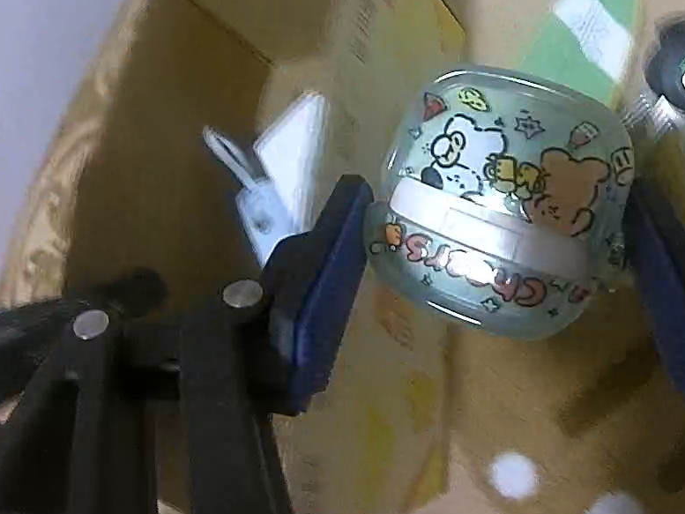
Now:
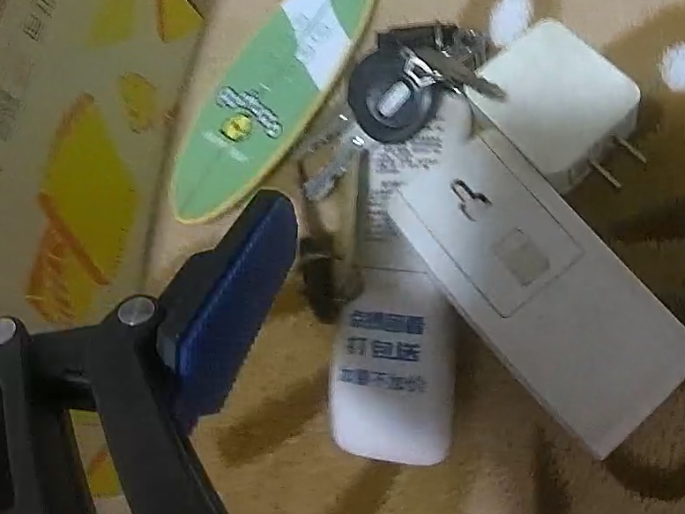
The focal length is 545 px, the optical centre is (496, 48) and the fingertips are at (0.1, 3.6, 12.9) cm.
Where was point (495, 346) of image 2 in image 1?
out of view
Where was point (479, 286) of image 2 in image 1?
out of view
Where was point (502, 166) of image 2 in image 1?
out of view
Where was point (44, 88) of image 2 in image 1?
[373, 106]
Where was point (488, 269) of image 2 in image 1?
out of view
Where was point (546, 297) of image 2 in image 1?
out of view
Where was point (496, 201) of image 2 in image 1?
out of view
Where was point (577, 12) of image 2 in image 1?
out of view
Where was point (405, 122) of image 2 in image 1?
out of view
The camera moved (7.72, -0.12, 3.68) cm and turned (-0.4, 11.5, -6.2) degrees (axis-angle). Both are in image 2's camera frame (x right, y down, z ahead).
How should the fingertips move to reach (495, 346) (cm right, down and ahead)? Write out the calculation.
Match in image 1: out of view, so can't triangulate
Estimated depth ≈ 14.7 cm
Right of the camera ≈ 0.0 cm
Down from the camera ≈ 9.0 cm
Offset = (right, down, depth) - fingertips = (0.0, 9.0, 14.7) - (0.1, 3.6, 12.9) = (-0.1, 5.4, 1.8) cm
Would the fingertips close on that exact spot? no
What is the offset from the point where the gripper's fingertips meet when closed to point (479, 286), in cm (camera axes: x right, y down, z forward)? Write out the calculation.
Match in image 1: out of view, so can't triangulate
Estimated depth ≈ 15.6 cm
Right of the camera ≈ -0.5 cm
Down from the camera ≈ 7.3 cm
Offset = (right, down, depth) - fingertips = (-0.5, 7.3, 15.6) - (0.1, 3.6, 12.9) = (-0.6, 3.7, 2.7) cm
Would the fingertips close on that exact spot? no
